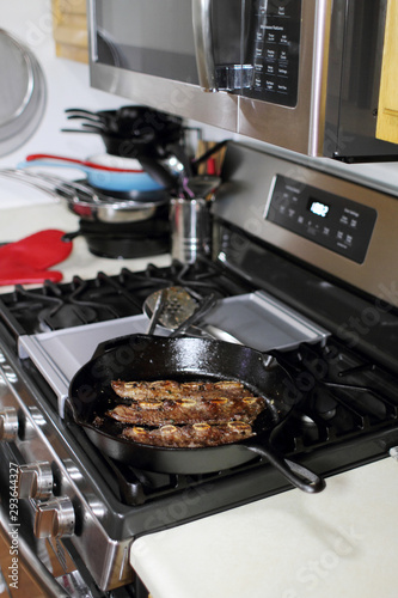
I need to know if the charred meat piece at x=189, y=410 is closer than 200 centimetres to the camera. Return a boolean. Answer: True
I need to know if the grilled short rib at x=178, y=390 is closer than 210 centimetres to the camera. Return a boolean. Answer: True
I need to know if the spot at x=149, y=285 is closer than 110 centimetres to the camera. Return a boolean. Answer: False
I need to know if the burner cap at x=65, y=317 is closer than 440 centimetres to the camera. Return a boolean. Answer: True
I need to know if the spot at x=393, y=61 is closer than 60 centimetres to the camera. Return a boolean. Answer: False
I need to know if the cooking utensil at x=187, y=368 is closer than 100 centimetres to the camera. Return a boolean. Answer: False
